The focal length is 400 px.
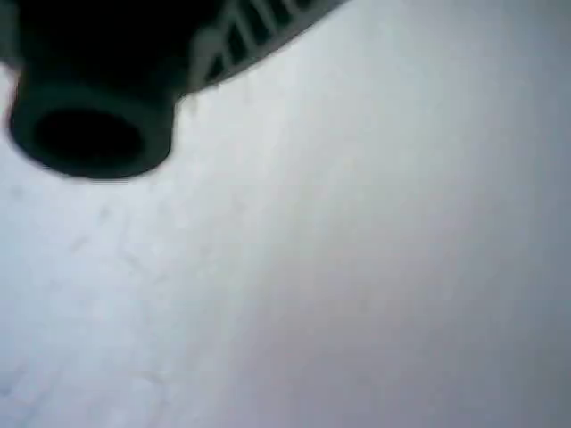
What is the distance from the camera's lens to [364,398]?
0.240 meters

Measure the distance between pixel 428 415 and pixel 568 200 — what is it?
0.528 ft

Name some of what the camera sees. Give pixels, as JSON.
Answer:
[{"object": "dark sleeve", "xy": [90, 125]}]

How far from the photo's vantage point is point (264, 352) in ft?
0.771

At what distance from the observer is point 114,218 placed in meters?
0.228

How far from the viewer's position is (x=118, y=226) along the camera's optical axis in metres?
0.228

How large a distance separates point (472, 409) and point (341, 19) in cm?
25.0

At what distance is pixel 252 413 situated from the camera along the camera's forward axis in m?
0.232

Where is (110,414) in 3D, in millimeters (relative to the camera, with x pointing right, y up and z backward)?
(-94, -114, -224)

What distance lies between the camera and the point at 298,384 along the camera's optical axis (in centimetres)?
23.6

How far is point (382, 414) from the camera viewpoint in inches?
9.48

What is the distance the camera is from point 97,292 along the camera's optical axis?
0.739 ft

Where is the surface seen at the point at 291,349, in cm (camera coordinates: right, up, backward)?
(0.6, -8.3, -23.7)
